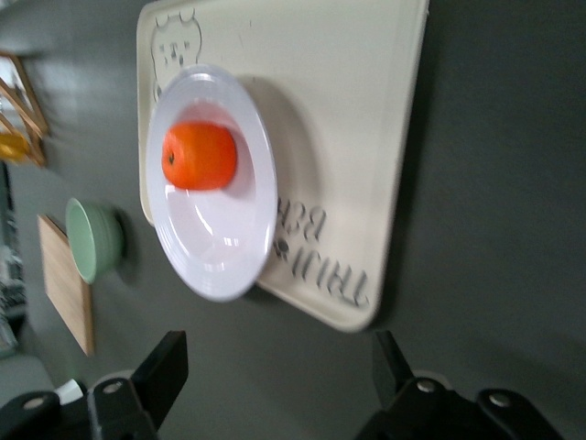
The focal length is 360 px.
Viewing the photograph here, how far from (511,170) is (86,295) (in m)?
0.83

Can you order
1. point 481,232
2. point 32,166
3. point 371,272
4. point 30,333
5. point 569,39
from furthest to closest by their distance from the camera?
point 30,333 → point 32,166 → point 371,272 → point 481,232 → point 569,39

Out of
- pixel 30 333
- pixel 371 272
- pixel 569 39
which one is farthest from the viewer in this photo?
pixel 30 333

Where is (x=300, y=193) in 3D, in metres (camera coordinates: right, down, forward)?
(0.004, -0.023, 0.300)

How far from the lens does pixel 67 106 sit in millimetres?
697

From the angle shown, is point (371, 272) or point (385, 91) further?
point (371, 272)

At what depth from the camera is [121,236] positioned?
1.905 ft

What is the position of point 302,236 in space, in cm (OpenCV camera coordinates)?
(0.6, 1.3, 30.4)

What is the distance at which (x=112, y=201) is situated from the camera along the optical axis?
23.66 inches

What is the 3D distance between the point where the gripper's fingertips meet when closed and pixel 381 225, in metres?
0.12

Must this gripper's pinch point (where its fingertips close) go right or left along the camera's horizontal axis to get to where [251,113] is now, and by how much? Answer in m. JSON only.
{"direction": "left", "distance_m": 0.024}

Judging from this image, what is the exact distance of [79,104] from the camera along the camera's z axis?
0.65m

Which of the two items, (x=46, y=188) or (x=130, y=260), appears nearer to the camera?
(x=130, y=260)

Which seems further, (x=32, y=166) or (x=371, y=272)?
(x=32, y=166)

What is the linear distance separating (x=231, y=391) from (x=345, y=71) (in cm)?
37.4

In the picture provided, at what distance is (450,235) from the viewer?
22.2 cm

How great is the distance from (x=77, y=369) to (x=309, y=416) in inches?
34.44

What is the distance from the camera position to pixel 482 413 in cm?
9.5

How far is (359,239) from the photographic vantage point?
26.5 cm

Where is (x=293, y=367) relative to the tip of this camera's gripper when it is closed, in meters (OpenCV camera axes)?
(0.009, 0.081, 0.178)

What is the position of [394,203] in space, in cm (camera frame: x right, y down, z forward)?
(6.7, -1.2, 24.1)

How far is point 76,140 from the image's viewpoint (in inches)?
27.17

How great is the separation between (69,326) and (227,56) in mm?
862

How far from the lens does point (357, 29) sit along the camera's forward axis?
0.801ft

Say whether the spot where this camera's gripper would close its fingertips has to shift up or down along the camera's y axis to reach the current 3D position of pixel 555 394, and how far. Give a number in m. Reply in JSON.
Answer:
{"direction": "down", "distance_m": 0.036}

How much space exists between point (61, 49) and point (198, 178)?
0.59 metres

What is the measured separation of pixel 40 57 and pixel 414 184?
35.53 inches
